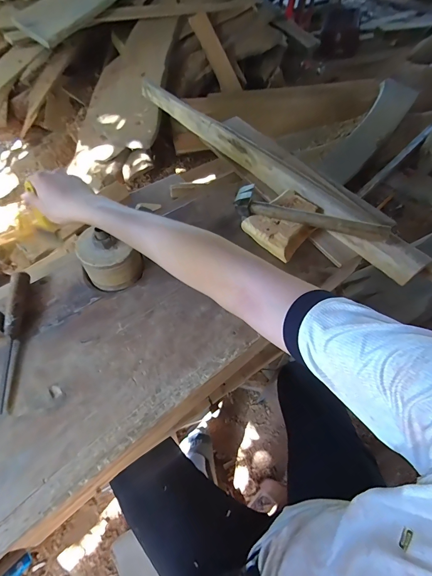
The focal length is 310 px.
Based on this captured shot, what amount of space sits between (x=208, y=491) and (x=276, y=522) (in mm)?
148

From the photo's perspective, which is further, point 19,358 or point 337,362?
point 19,358

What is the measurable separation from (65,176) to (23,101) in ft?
6.175

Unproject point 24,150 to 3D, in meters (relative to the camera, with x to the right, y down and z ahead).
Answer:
(-1.412, -1.012, 2.274)

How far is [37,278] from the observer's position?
576mm

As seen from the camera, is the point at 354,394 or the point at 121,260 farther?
the point at 121,260

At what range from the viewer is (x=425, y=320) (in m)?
1.319

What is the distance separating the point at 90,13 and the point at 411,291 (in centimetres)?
224.9

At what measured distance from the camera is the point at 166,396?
469mm

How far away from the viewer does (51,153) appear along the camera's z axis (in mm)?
1921

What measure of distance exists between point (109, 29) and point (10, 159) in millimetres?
1125

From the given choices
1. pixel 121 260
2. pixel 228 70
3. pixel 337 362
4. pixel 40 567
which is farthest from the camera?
pixel 228 70

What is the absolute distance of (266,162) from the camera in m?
0.693

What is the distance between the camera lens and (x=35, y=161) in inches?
77.08

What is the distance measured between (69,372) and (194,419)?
0.763 metres

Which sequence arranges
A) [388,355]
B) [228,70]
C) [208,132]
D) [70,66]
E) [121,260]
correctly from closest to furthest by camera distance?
[388,355], [121,260], [208,132], [70,66], [228,70]

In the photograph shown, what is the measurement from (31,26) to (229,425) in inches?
87.28

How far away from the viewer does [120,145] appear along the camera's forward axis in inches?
63.33

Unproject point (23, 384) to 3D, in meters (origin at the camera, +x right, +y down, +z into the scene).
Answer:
(-0.295, 0.148, 0.468)

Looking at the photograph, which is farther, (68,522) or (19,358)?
(68,522)

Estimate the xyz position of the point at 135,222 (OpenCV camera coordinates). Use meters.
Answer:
(-0.103, -0.084, 0.395)

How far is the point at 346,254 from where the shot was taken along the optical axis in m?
0.588

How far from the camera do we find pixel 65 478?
0.409 m
